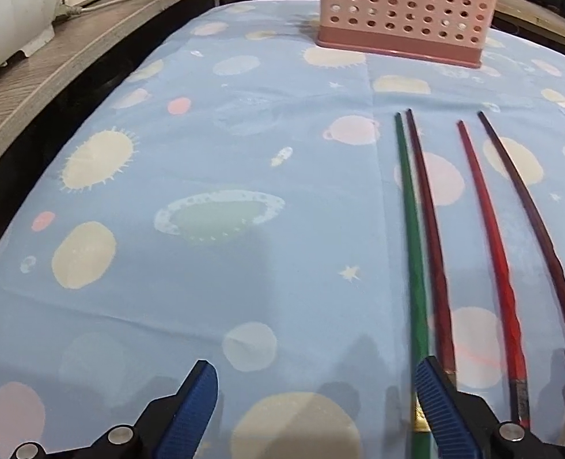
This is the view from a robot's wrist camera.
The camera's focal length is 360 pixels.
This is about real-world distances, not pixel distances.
The straight-line distance between the spot at pixel (42, 323) and the spot at pixel (431, 377) is twenty centimetres.
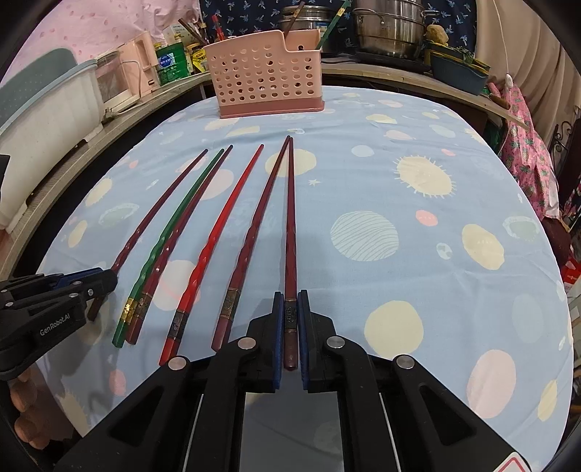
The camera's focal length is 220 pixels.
The straight-line distance between the spot at pixel (415, 218) and the spot at pixel (258, 310) is fourteen centimetres.
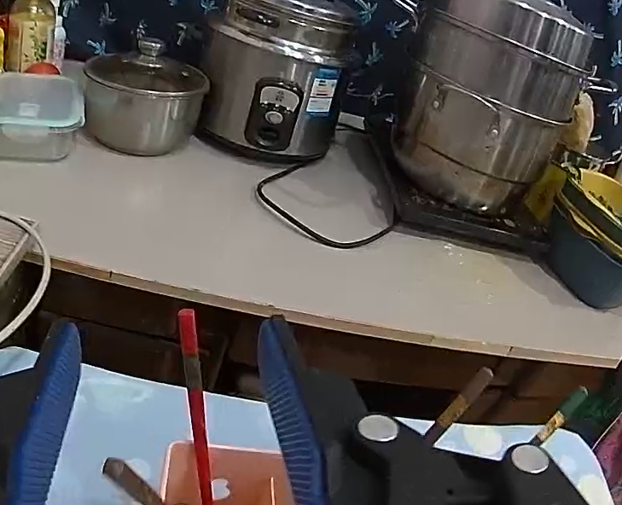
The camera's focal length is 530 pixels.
The straight-line distance between the spot at pixel (94, 356) and the spot at pixel (207, 102) is forty-three centimetres.
